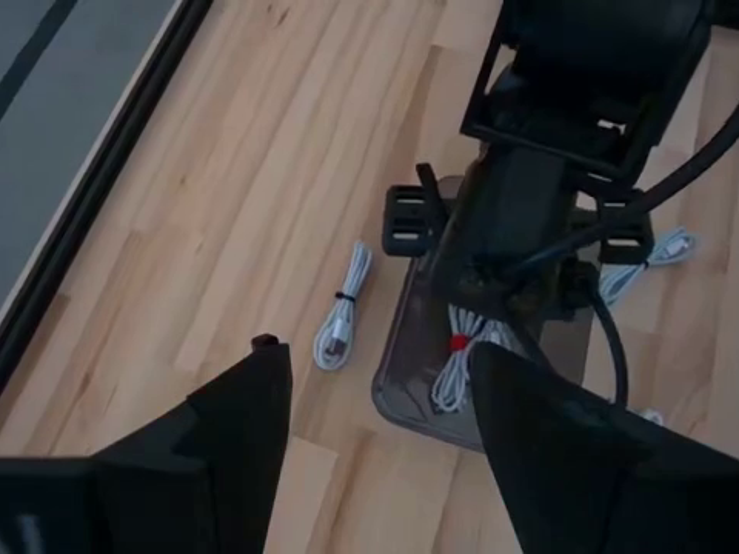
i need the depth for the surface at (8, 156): Approximately 59.6 inches
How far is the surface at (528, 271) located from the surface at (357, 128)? Approximately 12.7 inches
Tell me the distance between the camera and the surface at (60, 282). Approximately 17.8 inches
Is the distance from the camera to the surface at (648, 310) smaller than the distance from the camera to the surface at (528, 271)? No
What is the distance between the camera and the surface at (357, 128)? Approximately 20.2 inches
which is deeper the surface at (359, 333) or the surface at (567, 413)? The surface at (359, 333)
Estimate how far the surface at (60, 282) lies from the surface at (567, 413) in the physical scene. Approximately 19.4 inches
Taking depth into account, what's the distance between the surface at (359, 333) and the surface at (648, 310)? Approximately 10.4 inches
